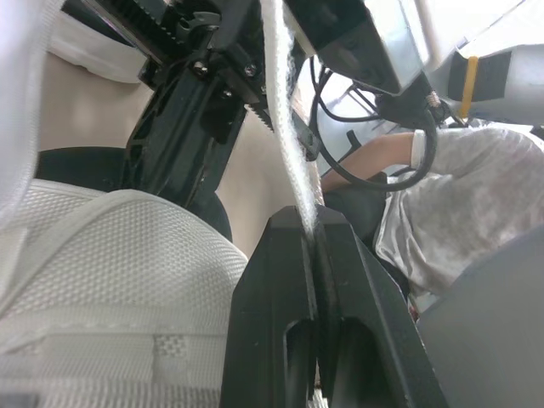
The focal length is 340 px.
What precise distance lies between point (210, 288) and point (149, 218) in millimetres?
25

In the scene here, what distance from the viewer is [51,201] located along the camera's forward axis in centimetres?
8.1

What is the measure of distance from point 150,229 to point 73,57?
120 mm

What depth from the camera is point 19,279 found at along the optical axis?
0.07m

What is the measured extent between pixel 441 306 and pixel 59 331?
0.885ft

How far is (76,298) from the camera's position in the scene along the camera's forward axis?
0.230 ft

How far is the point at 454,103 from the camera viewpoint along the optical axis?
11.42 inches

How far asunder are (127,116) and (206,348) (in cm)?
13.8

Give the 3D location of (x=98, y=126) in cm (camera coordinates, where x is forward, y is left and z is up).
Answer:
(15.9, 8.3, 3.7)

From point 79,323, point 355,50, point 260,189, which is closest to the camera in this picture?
point 79,323

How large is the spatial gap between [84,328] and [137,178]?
5.4 cm

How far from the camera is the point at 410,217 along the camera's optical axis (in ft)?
3.16

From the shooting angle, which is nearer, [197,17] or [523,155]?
[197,17]

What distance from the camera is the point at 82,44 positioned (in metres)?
0.16

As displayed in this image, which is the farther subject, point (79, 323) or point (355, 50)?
point (355, 50)

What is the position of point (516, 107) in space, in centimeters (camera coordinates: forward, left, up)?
(26.1, -18.9, 7.5)

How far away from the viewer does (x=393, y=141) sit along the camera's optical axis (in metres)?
0.86

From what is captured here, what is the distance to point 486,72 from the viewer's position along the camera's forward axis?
0.27 meters

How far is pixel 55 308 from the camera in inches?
2.67

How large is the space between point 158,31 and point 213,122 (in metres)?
0.04

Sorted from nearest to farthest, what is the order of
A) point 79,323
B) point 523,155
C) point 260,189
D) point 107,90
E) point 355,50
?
point 79,323 < point 355,50 < point 107,90 < point 260,189 < point 523,155

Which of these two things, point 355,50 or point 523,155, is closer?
point 355,50

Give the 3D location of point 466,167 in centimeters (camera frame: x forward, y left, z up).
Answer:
(83.5, -47.9, 9.1)
